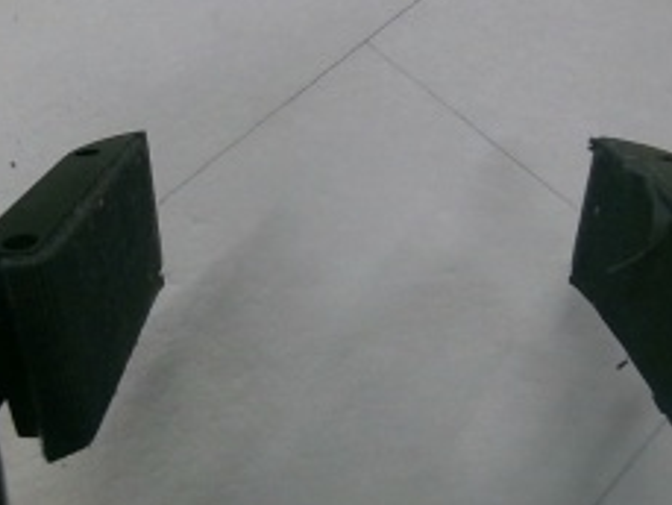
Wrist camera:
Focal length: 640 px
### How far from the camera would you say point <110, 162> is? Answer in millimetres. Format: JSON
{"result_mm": 94}

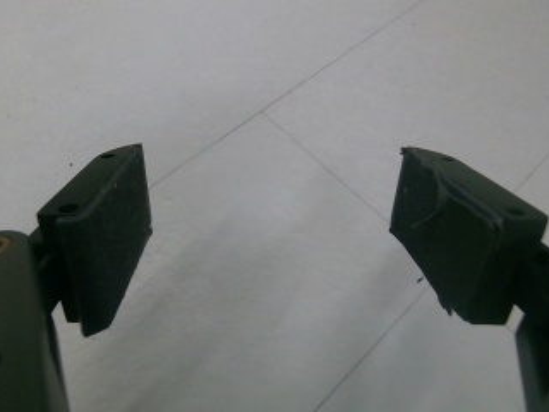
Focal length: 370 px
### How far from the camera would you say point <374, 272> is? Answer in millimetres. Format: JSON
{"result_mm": 129}

